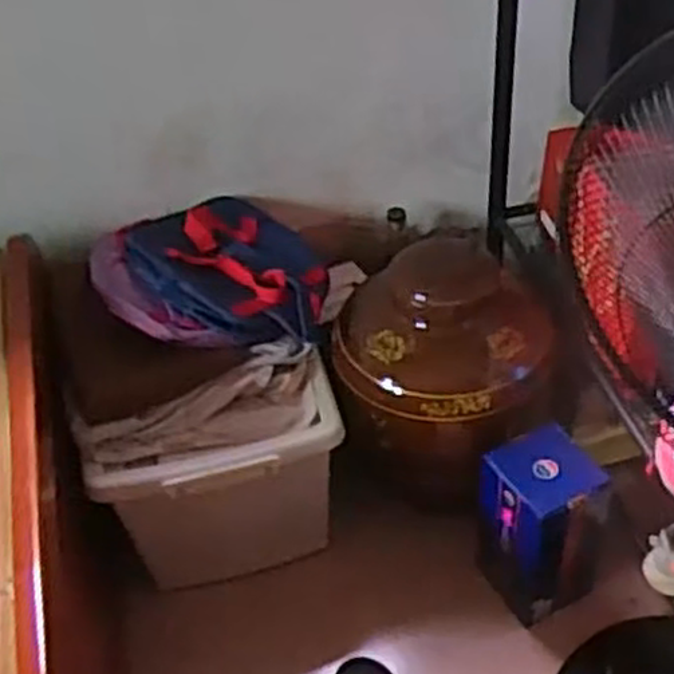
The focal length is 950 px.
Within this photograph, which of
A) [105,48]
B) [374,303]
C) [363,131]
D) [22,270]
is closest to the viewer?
[22,270]

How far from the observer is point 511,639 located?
4.845 feet

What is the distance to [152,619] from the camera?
150.1 cm

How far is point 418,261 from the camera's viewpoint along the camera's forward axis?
60.49 inches

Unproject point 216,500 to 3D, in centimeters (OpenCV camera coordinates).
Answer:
(-17.8, 24.2, 140.7)

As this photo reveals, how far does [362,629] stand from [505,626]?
0.25 m

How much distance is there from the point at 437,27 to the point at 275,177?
0.41 meters

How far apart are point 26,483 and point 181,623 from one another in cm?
51.8

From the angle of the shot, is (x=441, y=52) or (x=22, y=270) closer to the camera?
(x=22, y=270)

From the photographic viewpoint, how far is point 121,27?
1739 mm

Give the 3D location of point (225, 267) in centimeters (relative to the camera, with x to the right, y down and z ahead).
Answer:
(-17.2, -10.6, 151.7)

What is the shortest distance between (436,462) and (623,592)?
364 mm

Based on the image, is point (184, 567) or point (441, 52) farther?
point (441, 52)

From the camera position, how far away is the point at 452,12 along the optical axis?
5.947ft

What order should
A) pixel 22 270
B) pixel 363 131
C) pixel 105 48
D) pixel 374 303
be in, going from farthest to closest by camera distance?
pixel 363 131 → pixel 105 48 → pixel 374 303 → pixel 22 270

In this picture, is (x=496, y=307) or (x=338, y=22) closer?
(x=496, y=307)

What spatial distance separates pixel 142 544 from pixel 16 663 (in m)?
0.51

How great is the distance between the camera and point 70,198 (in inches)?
71.02

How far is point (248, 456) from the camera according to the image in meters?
1.38

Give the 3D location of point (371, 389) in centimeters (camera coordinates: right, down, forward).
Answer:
(5.5, 8.2, 147.8)

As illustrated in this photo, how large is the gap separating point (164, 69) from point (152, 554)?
88.4cm

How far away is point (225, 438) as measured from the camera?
1.39 m

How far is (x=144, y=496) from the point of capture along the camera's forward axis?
137.8 centimetres
